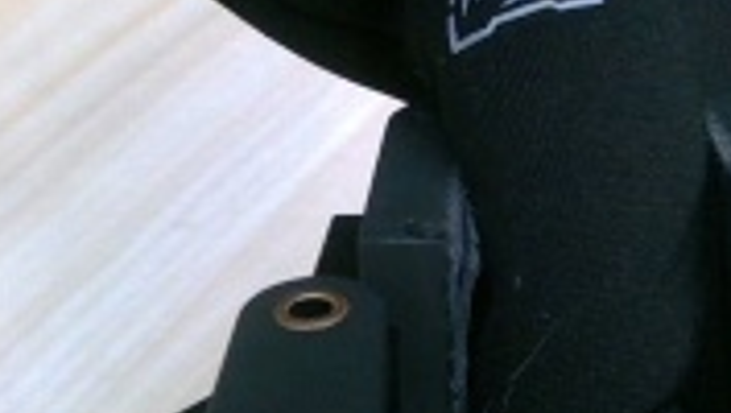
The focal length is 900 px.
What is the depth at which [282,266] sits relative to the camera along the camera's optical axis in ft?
0.907

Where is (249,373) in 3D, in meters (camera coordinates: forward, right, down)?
(0.068, -0.008, 0.012)

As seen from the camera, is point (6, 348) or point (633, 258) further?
point (6, 348)

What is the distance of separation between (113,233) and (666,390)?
0.222 meters

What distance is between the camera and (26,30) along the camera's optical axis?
301 millimetres

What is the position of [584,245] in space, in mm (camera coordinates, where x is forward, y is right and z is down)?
(84, 21, 4)

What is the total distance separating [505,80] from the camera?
89 mm

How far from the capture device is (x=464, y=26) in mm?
93

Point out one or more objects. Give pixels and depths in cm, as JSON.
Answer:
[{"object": "glove", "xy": [571, 92], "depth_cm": 8.7}]

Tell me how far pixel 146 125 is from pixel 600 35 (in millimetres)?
222

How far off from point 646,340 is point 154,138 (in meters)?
0.229

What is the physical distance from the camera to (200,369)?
0.266m

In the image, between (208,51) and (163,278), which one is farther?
(208,51)

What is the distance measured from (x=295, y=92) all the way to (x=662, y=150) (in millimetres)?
219

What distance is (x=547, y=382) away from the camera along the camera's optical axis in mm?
83

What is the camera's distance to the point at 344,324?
0.238ft

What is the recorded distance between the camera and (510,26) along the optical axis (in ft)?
0.297

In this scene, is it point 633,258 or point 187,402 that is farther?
point 187,402
